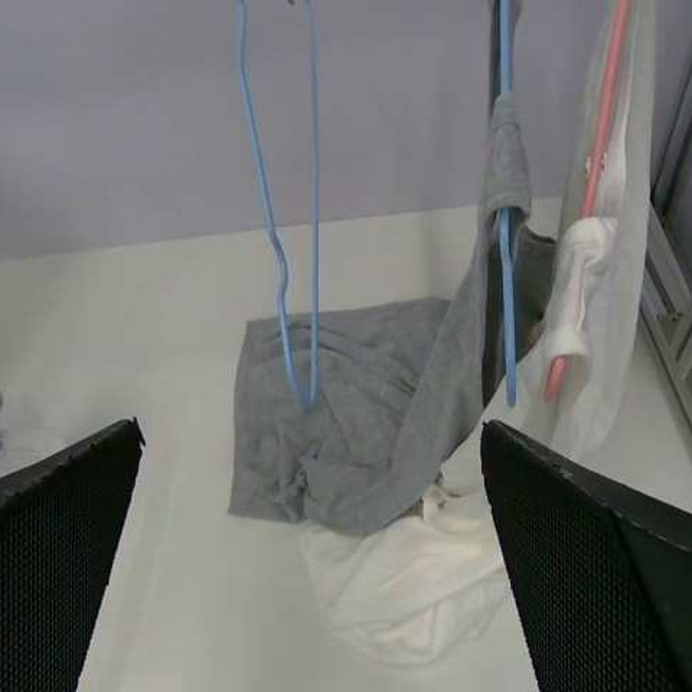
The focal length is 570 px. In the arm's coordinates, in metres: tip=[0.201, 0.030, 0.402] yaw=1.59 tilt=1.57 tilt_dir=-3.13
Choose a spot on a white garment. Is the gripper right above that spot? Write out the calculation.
White garment: at (404, 590)
Spot straight below the gripper: (414, 688)
Offset right in the image ≈ 0.003 m
Offset up in the image ≈ 0.062 m
Image right, in the arm's axes = (cos(yaw), sin(yaw)) = (cos(1.59), sin(1.59)) = (-0.019, 1.000)
Image up, in the arm's axes = (-sin(yaw), cos(yaw)) = (-1.000, -0.019)
Move = offset right · image right + offset up · image up = 0.003 · (-0.019, 1.000) + 0.062 · (-1.000, -0.019) = (-0.062, 0.002) m
New position = tip + move = (0.201, 0.030) + (-0.062, 0.002) = (0.139, 0.032) m
Length of the move = √((-0.062)² + 0.002²) = 0.062 m
Lined up (within 0.02 m)? 0.062 ≥ 0.02, so no
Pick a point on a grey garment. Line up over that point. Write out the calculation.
Grey garment: at (346, 462)
Spot straight below the gripper: (414, 688)
Offset right in the image ≈ -0.044 m
Offset up in the image ≈ 0.201 m
Image right, in the arm's axes = (cos(yaw), sin(yaw)) = (cos(1.59), sin(1.59)) = (-0.019, 1.000)
Image up, in the arm's axes = (-sin(yaw), cos(yaw)) = (-1.000, -0.019)
Move = offset right · image right + offset up · image up = -0.044 · (-0.019, 1.000) + 0.201 · (-1.000, -0.019) = (-0.200, -0.048) m
New position = tip + move = (0.201, 0.030) + (-0.200, -0.048) = (0.001, -0.018) m
Length of the move = √((-0.200)² + (-0.048)²) = 0.206 m
Lined up to begin with (within 0.02 m)? 0.206 ≥ 0.02, so no
